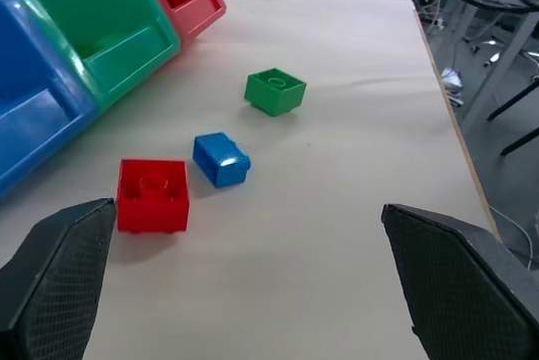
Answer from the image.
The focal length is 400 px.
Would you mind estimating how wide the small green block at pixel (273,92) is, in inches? 1.7 in
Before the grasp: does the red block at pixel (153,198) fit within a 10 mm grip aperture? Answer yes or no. no
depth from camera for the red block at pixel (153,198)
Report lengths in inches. 6.8 in
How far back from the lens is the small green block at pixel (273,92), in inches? 11.1 in
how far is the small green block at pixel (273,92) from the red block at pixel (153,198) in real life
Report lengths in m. 0.147 m
